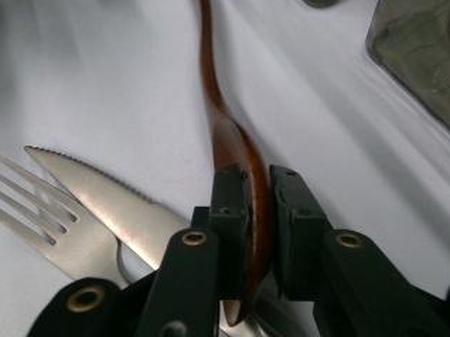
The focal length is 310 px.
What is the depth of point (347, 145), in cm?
12.4
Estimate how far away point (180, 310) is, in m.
0.049
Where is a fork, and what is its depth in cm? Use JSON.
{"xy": [78, 247], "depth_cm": 12.4}
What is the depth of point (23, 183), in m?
0.143
